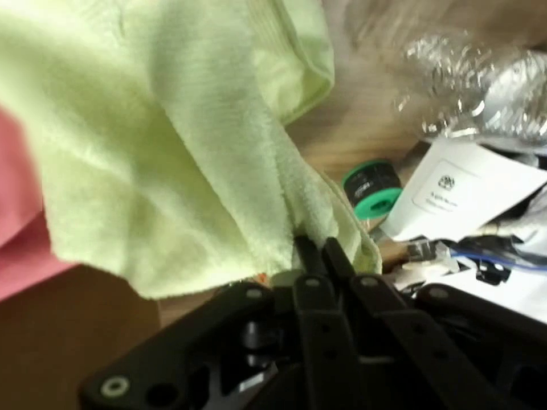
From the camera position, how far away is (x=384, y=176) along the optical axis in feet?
1.184

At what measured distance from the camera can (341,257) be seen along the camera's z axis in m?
0.151

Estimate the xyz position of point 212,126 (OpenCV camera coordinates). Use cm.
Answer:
(-2.1, -2.7, 14.3)

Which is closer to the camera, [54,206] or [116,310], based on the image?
[54,206]

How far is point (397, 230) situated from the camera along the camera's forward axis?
0.378 metres

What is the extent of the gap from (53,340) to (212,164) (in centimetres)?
11.7

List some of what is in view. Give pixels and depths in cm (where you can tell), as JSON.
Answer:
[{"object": "green-edged spool", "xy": [373, 191], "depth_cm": 36.0}, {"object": "pale yellow-green cloth", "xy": [159, 147]}, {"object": "plastic bottle", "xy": [518, 96], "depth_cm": 26.8}]

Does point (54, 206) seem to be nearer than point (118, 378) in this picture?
No

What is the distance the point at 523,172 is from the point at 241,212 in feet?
0.828

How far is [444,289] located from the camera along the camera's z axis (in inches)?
4.93

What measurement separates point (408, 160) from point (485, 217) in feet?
0.255

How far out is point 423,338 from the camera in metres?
0.097

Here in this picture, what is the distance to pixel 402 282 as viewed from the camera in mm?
603

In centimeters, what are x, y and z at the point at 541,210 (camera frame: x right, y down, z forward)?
(27.8, 0.6, 46.0)

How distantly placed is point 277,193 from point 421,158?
0.875 ft

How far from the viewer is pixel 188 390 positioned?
90 millimetres

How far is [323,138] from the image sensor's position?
12.61 inches

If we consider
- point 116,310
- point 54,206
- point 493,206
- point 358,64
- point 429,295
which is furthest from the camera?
point 493,206
